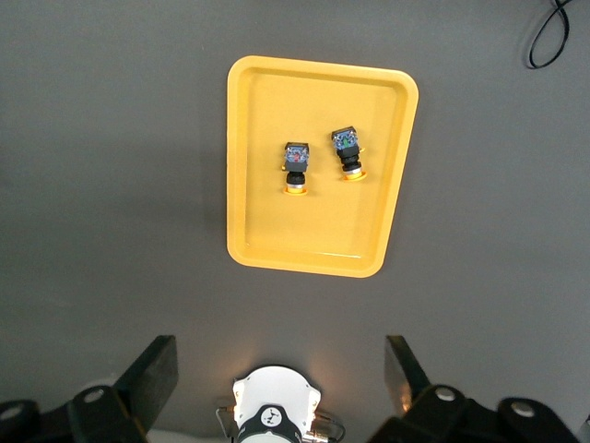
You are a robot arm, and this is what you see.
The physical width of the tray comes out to 26.7 cm.
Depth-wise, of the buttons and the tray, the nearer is the buttons.
